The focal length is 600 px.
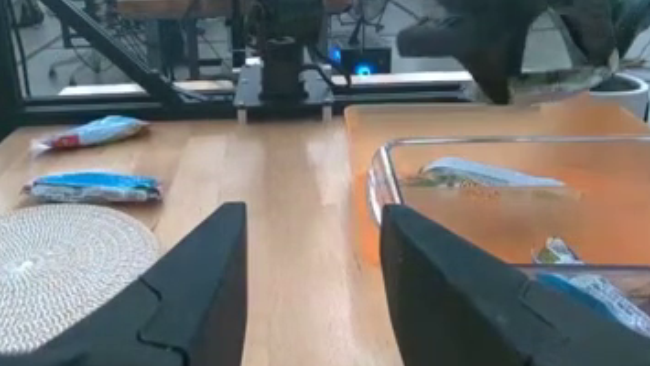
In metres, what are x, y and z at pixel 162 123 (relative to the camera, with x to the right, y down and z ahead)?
(-0.201, -0.073, 0.713)

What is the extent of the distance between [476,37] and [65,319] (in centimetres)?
35.8

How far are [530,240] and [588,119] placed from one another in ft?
0.660

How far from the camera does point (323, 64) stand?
2.505 ft

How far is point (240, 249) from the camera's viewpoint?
89 millimetres

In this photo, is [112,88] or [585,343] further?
[112,88]

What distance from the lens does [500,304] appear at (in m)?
0.072

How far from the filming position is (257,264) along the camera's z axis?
1.451ft

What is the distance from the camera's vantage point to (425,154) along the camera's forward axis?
21.08 inches

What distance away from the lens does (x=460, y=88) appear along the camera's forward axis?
789 mm

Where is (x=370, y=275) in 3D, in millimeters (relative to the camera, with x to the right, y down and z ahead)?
(31, 65, 435)

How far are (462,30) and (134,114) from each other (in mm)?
429

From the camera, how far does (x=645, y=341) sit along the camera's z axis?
67mm

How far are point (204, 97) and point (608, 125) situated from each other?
44.4 cm

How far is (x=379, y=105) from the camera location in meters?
0.693

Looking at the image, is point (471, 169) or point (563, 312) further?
point (471, 169)

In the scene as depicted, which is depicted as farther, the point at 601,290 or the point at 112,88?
the point at 112,88

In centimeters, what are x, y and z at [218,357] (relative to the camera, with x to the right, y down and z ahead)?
(-1.4, 2.2, 7.7)

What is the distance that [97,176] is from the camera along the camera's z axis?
1.737 feet

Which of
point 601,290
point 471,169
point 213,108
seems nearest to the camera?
point 601,290

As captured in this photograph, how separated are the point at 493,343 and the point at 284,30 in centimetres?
67.5

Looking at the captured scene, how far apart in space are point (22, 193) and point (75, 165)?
2.88 inches

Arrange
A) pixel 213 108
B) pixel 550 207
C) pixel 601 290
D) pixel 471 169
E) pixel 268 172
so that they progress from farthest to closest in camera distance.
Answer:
1. pixel 213 108
2. pixel 268 172
3. pixel 471 169
4. pixel 550 207
5. pixel 601 290
